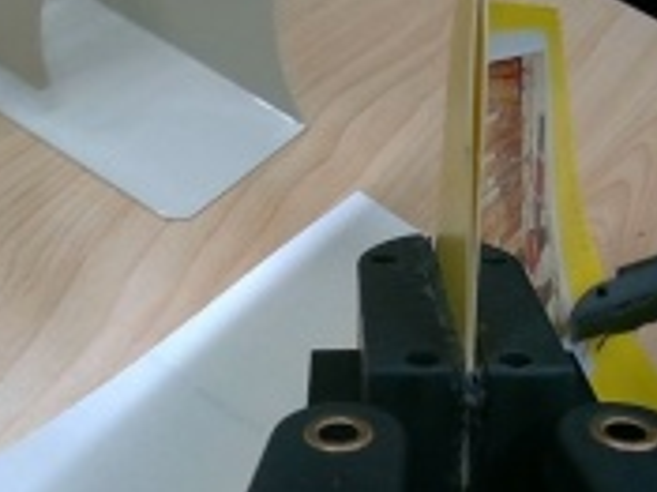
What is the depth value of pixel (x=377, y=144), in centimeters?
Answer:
around 36.4 centimeters
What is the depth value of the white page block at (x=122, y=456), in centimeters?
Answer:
around 23.7 centimeters
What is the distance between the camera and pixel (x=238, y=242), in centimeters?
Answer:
around 30.5 centimeters
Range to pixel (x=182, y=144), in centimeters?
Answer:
around 33.5 centimeters
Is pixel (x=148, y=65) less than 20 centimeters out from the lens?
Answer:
no
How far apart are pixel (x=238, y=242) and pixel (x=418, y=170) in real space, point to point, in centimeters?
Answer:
around 9.5 centimeters
